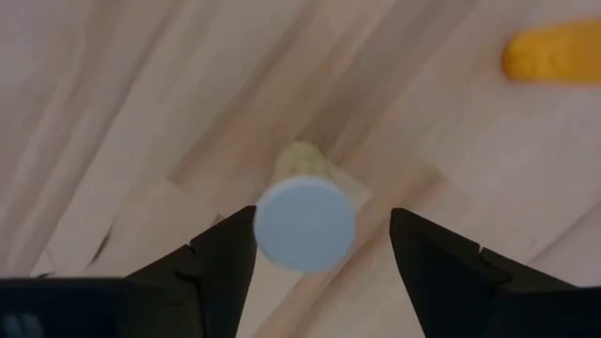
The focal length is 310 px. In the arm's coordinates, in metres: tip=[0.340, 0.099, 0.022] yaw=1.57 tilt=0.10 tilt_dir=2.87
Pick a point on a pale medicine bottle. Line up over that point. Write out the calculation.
Pale medicine bottle: pixel (305, 223)
Spot straight below the gripper: (330, 225)
Error right in the image ~ -0.010 m
Error up in the image ~ 0.014 m
Image right, in the arm's axes = (cos(yaw), sin(yaw)) = (cos(1.57), sin(1.57)) = (0.001, 1.000)
Image up, in the arm's axes = (-sin(yaw), cos(yaw)) = (-1.000, 0.001)
Move = error right * image right + error up * image up = -0.010 * (0.001, 1.000) + 0.014 * (-1.000, 0.001) = (-0.014, -0.010) m
Goal = tip + move = (0.340, 0.099) + (-0.014, -0.010) = (0.326, 0.089) m
Length of the move = sqrt((-0.014)**2 + (-0.010)**2) = 0.017 m
Lined up to begin with (within 0.02 m)? 0.017 < 0.02, so yes
